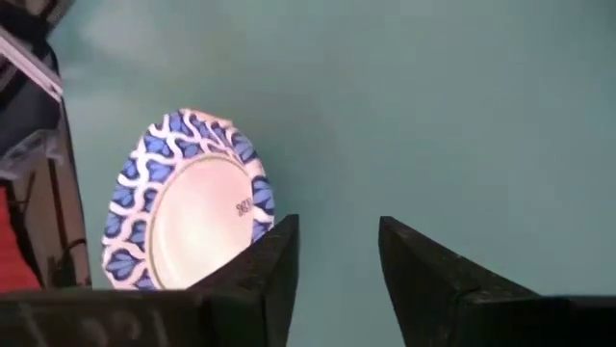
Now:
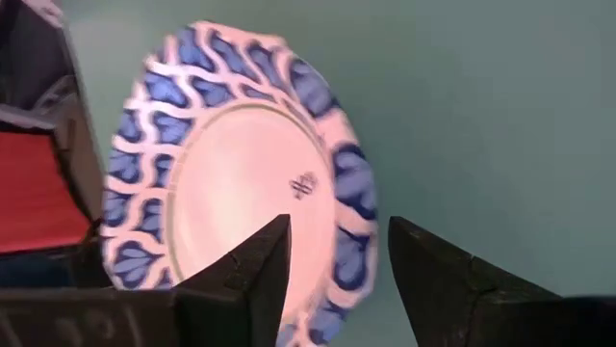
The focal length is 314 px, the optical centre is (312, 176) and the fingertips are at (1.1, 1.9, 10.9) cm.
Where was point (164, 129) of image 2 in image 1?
[153, 172]
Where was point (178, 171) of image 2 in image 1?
[160, 200]
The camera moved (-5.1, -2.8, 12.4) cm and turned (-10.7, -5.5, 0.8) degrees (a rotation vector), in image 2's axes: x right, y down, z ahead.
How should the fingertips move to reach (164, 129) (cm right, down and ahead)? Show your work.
Same point in image 1: (153, 172)
Lens distortion: too large to triangulate
Depth by eye ~ 17.6 cm
Right of the camera = (x - centre x) * depth / focal length = (164 - 312) * 17.6 / 314 = -8.3 cm
Down from the camera = (y - centre y) * depth / focal length = (129 - 176) * 17.6 / 314 = -2.6 cm
From the fingertips = (right, down, depth) - fingertips = (-8.3, -2.6, 17.6) - (1.1, 1.9, 10.9) = (-9.4, -4.5, 6.7) cm
If I closed now, would that point be between the fingertips? no
